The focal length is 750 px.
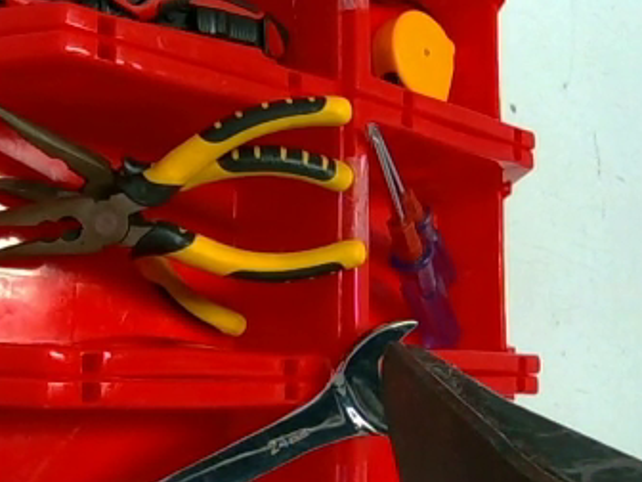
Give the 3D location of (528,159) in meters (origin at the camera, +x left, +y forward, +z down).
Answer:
(-0.110, 0.430, -0.043)

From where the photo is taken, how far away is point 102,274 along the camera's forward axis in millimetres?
332

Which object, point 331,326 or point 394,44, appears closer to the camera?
point 331,326

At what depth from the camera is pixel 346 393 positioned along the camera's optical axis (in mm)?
305

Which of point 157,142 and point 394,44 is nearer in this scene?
point 157,142

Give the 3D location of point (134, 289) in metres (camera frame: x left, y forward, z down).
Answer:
(0.087, 0.342, 0.023)

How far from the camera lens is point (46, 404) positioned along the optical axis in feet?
0.777

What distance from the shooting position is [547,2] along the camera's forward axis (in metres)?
0.614

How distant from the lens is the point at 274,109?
11.48 inches

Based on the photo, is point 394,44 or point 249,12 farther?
point 394,44

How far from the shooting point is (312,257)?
0.311 meters

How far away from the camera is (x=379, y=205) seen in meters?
0.433

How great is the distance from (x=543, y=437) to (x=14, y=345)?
0.193 meters

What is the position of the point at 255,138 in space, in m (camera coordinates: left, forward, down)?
(0.029, 0.322, -0.043)

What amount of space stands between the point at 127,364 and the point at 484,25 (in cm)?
33.8

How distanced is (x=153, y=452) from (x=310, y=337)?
9.2 centimetres

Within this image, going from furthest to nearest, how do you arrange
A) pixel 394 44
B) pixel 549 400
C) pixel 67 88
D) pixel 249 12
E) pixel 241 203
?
pixel 549 400 > pixel 394 44 > pixel 241 203 > pixel 249 12 > pixel 67 88

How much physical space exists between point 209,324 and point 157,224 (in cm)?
7.4

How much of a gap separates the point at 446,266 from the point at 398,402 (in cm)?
31.2

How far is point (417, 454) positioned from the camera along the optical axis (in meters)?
0.130

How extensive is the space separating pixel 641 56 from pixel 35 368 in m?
0.627

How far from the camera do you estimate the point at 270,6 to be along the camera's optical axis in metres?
0.366

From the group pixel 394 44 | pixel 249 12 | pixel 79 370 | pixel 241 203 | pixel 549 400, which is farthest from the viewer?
pixel 549 400
